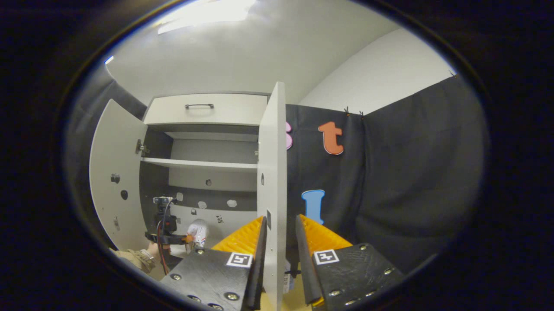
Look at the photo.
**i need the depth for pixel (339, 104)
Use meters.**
1.579 meters.

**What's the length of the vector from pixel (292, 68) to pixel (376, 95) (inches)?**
The distance is about 55.9 inches.

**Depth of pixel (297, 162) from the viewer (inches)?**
Looks like 33.8 inches.

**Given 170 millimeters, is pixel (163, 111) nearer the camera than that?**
No.

